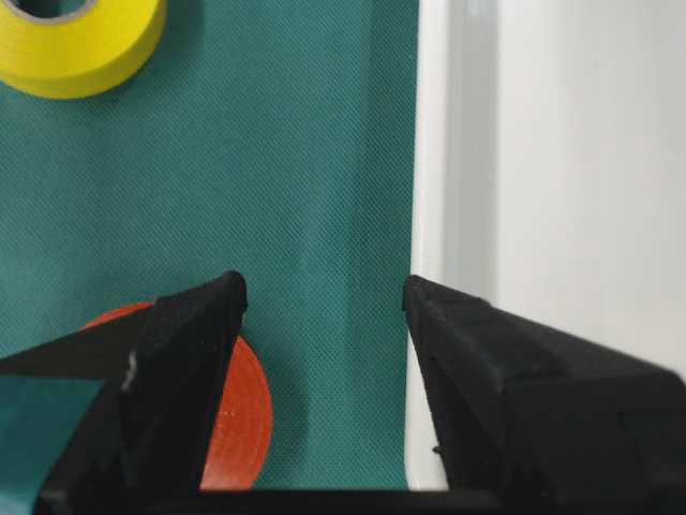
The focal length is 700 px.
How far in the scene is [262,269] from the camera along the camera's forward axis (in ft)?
0.821

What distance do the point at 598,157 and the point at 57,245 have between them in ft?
0.668

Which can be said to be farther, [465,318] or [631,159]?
[631,159]

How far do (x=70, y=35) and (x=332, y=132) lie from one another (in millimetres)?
96

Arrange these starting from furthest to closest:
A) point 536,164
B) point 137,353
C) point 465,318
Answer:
point 536,164 > point 465,318 > point 137,353

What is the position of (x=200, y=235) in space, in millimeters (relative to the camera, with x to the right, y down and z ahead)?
(-49, -11, 249)

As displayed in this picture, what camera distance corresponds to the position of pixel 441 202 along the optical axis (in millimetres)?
221

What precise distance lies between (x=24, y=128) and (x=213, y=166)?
0.068 metres

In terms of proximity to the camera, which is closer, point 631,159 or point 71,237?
point 71,237

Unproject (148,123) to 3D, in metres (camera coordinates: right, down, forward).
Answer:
(-0.069, -0.052, 0.253)

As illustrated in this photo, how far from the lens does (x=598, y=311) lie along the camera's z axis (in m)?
0.261

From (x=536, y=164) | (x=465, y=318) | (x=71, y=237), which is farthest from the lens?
(x=536, y=164)

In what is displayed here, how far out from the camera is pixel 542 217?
26.4 centimetres

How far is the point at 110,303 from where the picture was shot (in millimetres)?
242

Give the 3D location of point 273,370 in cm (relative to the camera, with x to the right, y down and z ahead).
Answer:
(-2.3, 3.6, 24.5)

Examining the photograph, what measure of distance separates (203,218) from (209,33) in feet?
0.231

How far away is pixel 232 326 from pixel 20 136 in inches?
5.87

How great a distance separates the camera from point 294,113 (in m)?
0.260

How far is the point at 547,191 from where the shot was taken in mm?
265

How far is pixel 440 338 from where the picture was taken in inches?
4.98

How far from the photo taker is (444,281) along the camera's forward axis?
22.1cm

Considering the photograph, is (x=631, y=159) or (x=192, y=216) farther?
(x=631, y=159)

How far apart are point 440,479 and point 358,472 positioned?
0.043 metres
